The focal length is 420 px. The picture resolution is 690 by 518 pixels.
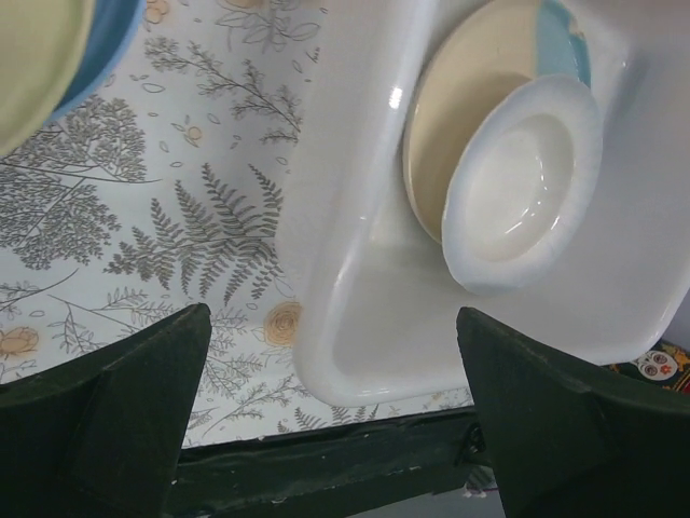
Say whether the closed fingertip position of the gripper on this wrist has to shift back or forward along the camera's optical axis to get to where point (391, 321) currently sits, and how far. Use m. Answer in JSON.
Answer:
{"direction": "forward", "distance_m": 0.139}

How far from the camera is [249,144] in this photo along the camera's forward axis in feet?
0.877

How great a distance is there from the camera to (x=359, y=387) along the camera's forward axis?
217 mm

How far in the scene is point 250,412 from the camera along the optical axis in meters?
0.355

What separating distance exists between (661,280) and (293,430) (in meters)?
0.364

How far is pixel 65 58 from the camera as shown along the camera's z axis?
0.547 feet

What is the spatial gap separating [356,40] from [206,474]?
350 millimetres

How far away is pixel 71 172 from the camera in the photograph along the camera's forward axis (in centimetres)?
22.7

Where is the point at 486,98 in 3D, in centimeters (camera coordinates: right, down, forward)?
(11.8, -12.9, 33.0)

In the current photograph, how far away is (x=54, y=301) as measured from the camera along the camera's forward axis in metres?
0.248

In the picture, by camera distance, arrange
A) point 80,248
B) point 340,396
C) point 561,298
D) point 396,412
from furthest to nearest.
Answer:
point 396,412 > point 561,298 > point 80,248 > point 340,396

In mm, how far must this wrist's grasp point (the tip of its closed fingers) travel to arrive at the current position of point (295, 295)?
184

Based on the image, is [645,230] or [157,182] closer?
[157,182]

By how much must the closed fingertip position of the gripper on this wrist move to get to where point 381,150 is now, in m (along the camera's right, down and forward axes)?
(0.019, -0.062, 0.016)

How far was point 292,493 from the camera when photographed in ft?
1.391

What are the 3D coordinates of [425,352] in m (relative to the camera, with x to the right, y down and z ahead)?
(0.055, 0.055, 0.263)

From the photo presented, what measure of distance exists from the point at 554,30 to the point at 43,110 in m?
0.359

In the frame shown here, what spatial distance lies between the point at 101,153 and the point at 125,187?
0.022 metres

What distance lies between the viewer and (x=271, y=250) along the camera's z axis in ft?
1.003

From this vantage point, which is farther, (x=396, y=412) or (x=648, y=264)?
(x=396, y=412)

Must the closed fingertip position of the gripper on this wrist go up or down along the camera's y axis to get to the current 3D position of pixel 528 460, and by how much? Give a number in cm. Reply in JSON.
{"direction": "down", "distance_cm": 2.6}

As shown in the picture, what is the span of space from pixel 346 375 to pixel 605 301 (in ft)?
1.034

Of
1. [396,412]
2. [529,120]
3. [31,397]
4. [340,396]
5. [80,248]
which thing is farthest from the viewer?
[396,412]

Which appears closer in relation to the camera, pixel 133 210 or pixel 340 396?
pixel 340 396

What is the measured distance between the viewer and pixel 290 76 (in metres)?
0.263

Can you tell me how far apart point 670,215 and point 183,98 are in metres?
0.417

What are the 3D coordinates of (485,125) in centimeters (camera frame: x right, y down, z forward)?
(10.2, -9.4, 28.8)
